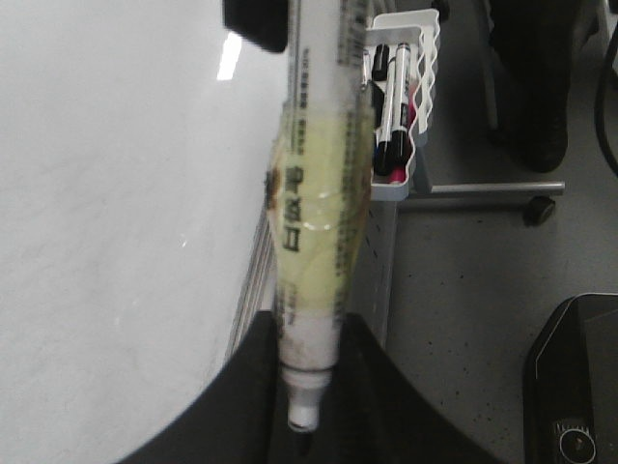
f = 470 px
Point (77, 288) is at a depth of 0.207 m.
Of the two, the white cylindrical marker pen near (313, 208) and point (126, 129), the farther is point (126, 129).
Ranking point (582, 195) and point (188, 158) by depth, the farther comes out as point (582, 195).
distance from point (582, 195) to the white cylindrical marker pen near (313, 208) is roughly 1.168 m
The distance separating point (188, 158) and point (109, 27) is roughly 0.080 m.
